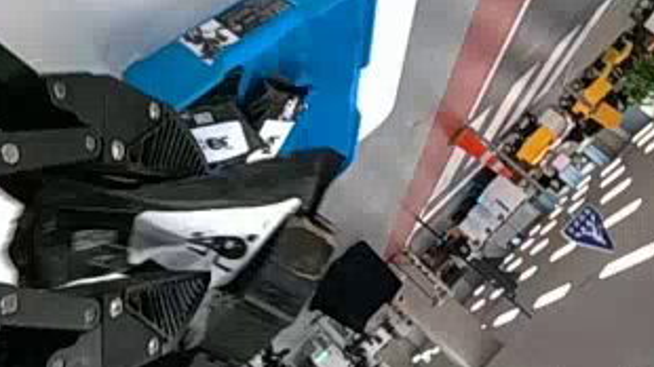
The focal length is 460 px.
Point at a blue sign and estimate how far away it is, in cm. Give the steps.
Location: (587, 228)
Opposite edges: (573, 215), (607, 249)
Apparent size = √((607 - 573)² + (249 - 215)²) = 48 px
Physical size ≈ 43.7 cm
Depth = focal length · physical size / apparent size = 460 · 43.7 / 48 = 418.8 cm
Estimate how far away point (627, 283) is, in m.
4.94
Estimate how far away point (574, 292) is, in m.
5.95
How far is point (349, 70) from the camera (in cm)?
48.1
